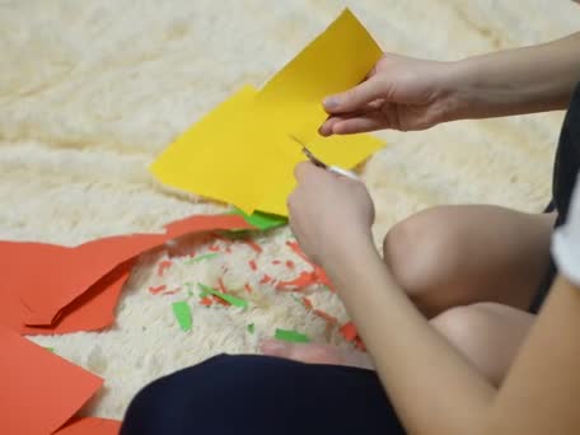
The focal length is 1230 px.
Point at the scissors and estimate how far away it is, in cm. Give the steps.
Location: (323, 164)
Opposite edges: (289, 135), (359, 179)
Size in the image = sqrt((359 - 289)**2 + (179 - 135)**2) = 83 px
True size ~ 8.0 cm
Distance = focal length * true size / size in the image = 1230 * 8.0 / 83 = 118.6 cm
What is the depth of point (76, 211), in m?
1.435
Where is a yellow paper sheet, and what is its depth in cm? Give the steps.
Location: (267, 125)
Opposite edges: (188, 191), (377, 46)
Size in the image = sqrt((377 - 188)**2 + (191 - 46)**2) = 238 px
True size ~ 26.6 cm
Distance = focal length * true size / size in the image = 1230 * 26.6 / 238 = 137.5 cm
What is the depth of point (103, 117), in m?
1.573
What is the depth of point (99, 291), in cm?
133.0
